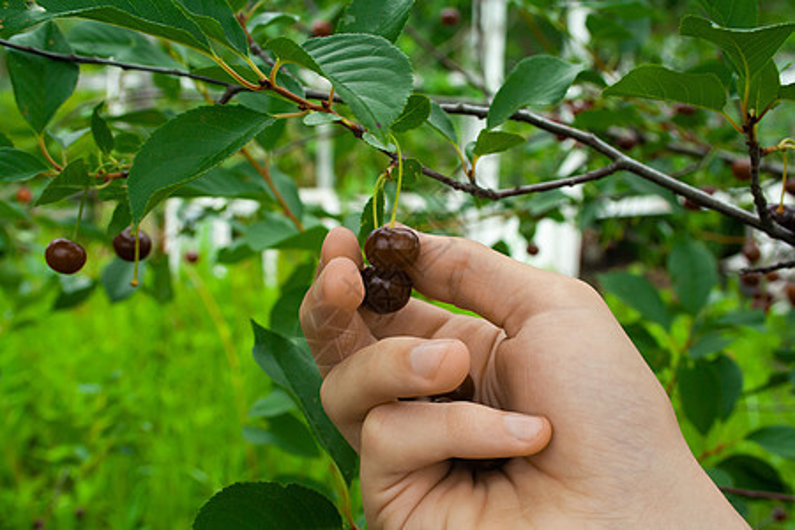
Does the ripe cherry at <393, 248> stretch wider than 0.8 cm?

Yep

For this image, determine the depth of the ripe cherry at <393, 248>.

34.2 cm

